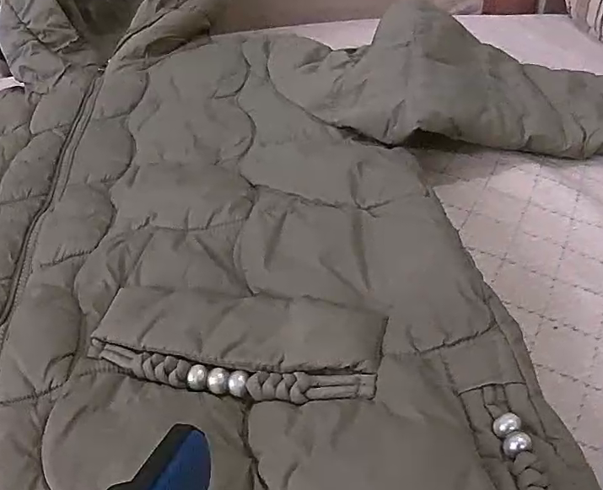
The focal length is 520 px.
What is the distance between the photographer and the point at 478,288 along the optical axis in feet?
0.76

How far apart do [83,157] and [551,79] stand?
1.427 ft

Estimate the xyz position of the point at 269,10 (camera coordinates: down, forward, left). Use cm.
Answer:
(-32.2, 66.5, 5.6)

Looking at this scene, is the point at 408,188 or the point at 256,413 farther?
the point at 408,188

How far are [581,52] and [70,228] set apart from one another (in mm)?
625

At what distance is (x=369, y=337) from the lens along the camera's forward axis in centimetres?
23.2

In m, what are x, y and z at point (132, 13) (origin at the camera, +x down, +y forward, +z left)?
(-0.288, 0.584, 0.223)

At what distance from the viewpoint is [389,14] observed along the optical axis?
0.44 meters

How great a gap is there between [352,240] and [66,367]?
0.531ft

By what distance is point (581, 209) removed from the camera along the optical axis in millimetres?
341

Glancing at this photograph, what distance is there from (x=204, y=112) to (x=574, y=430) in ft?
1.20

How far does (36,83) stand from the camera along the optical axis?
1.636 feet

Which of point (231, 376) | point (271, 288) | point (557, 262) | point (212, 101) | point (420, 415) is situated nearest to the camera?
point (420, 415)

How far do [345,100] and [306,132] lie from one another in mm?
38

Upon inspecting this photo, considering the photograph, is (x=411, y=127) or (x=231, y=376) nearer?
(x=231, y=376)

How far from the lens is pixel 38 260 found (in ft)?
0.99

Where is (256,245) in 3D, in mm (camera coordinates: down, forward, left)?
(0, 282, 25)

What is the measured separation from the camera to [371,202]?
293mm

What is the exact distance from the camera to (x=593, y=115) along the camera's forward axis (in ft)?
1.32

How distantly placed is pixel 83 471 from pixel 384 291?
0.534 ft

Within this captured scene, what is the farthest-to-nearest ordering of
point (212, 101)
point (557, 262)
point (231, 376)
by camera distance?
point (212, 101) > point (557, 262) > point (231, 376)

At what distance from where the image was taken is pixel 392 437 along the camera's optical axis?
0.612ft

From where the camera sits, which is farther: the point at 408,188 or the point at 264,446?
the point at 408,188
